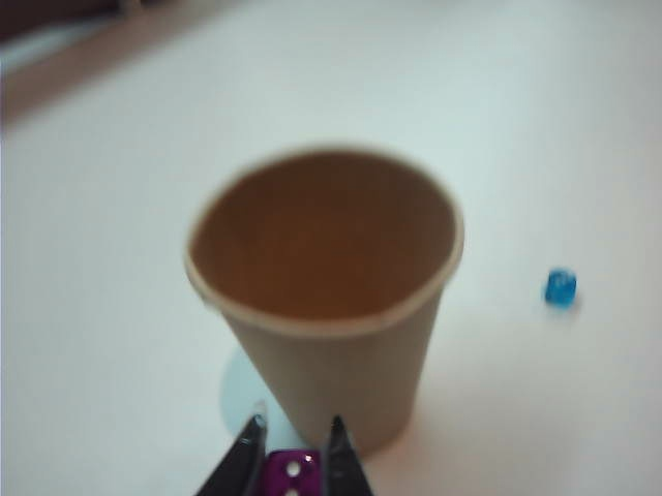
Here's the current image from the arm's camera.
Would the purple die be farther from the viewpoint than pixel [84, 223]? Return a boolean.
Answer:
False
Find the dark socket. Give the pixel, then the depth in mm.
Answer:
I can't tell, because I don't see any dark socket.
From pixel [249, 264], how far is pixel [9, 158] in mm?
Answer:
distance from pixel [249, 264] to pixel [9, 158] is roughly 289 mm
